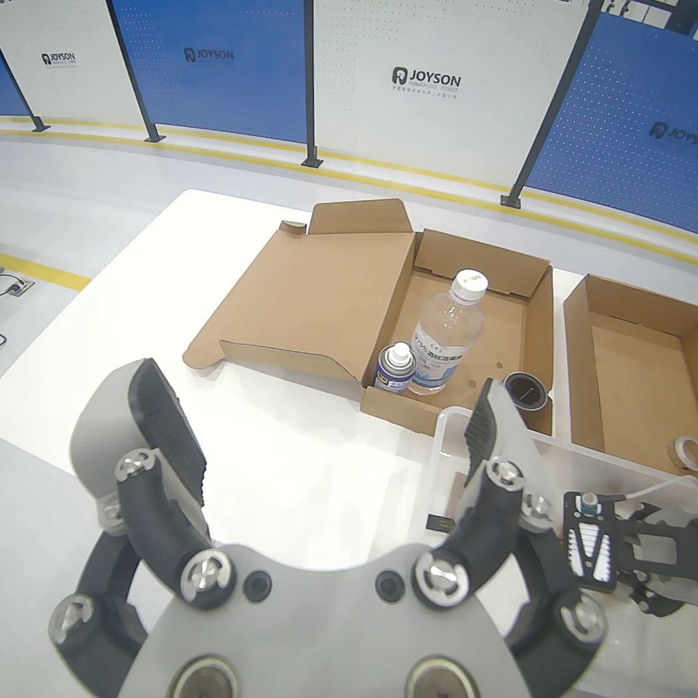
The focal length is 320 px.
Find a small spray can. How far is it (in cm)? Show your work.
Location: (396, 362)
Edges: (377, 363), (414, 370)
Size in the image = sqrt((414 - 377)**2 + (370 - 363)**2) = 38 px
True size ~ 4.1 cm
Distance from the camera = focal length * true size / size in the image = 320 * 4.1 / 38 = 34.5 cm
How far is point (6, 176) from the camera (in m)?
2.352
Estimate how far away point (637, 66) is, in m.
1.362
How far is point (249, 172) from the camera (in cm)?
230.4
